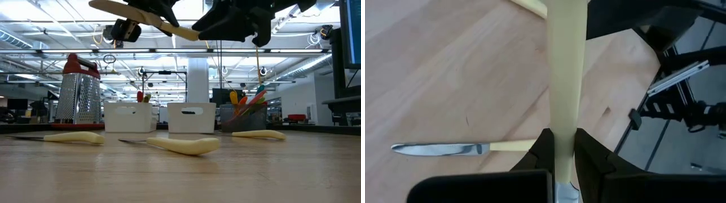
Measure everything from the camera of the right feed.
If you stretched a string from the spot at column 512, row 123 straight to the yellow-handled utensil at column 563, row 79, how long would it be? A rough figure will do.
Answer:
8 in
Which is nearer to the camera, would you say: the spot at column 392, row 64 or the yellow-handled utensil at column 563, row 79?
Answer:
the yellow-handled utensil at column 563, row 79
Depth of the spot at column 683, row 165 from the viewer? A rough figure will do.
Answer:
102 in
please estimate depth for the spot at column 480, row 139
A rough figure will do.
Answer:
10 in
